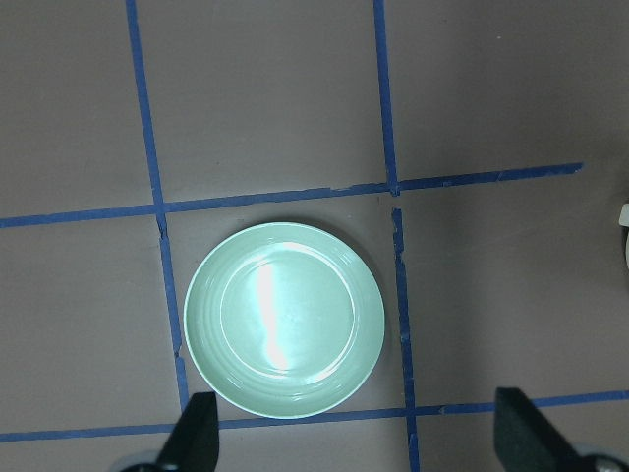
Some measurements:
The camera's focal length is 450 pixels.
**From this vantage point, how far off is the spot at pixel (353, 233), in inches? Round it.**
19

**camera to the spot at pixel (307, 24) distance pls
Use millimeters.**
447

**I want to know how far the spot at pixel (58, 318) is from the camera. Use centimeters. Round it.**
49

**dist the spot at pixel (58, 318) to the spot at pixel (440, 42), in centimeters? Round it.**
49

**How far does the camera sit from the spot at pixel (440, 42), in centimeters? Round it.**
44

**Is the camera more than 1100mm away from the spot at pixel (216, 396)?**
No.

